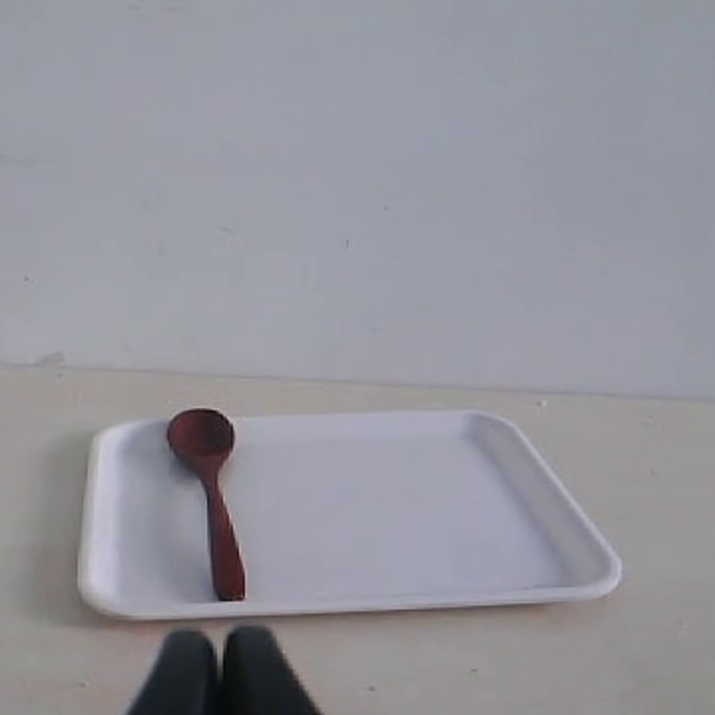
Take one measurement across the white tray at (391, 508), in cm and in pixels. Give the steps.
Physical span ≈ 26.3 cm
Opposite edges: (84, 522), (578, 506)
Apparent span = √((578 − 84)² + (522 − 506)²) = 494 px
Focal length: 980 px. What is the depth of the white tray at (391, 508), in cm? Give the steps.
Depth = focal length × physical span ÷ apparent span = 980 × 26.3 ÷ 494 = 52.2 cm
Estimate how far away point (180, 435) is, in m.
0.590
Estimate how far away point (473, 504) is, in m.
0.548
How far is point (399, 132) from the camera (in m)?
0.608
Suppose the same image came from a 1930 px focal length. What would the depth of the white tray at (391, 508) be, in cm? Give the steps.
Depth = focal length × physical span ÷ apparent span = 1930 × 26.3 ÷ 494 = 102.8 cm
